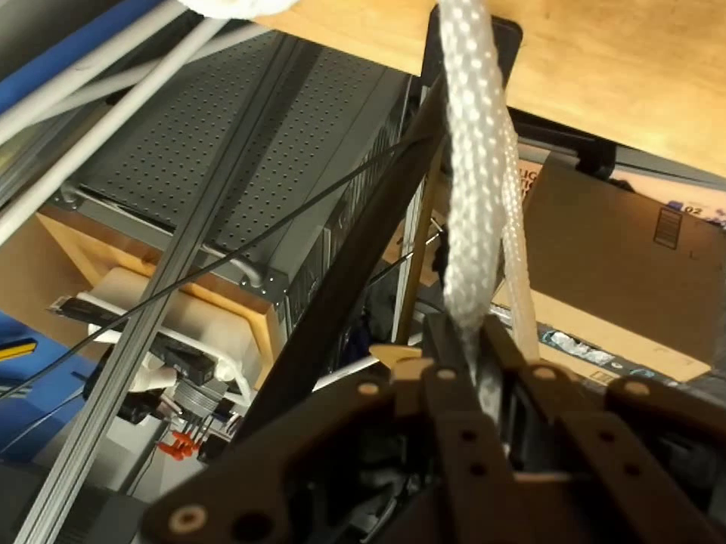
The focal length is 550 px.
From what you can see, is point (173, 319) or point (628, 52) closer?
point (628, 52)

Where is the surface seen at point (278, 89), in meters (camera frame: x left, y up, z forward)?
(0.186, 0.403, 1.227)

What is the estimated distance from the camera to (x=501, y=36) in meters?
0.441

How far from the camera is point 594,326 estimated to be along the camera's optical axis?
32.96 inches

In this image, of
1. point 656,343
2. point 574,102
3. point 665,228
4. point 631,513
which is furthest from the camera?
point 665,228

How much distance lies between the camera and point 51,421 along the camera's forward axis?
2083 mm

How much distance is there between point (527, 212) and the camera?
0.899 metres

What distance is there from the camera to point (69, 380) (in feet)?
6.551

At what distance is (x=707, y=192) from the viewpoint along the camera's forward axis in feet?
2.899

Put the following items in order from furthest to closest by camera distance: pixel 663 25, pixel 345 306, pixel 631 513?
pixel 663 25 → pixel 345 306 → pixel 631 513

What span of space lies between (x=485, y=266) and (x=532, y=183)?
0.840 m

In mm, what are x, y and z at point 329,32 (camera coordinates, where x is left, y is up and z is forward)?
(32, 227, 528)

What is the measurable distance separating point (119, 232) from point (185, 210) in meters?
0.131

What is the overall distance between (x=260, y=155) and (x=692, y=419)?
119.1 centimetres

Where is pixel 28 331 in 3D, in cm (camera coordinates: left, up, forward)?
(96.9, -17.2, 160.6)

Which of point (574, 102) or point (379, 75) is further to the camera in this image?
point (379, 75)

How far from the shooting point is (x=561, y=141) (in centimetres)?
96.8

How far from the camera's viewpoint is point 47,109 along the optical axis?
1017 millimetres

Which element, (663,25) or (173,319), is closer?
(663,25)

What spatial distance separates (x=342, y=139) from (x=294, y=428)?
1.228m

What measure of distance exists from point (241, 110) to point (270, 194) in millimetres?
179

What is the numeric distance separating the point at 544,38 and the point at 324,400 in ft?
1.354

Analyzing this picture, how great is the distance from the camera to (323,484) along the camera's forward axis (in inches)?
4.30
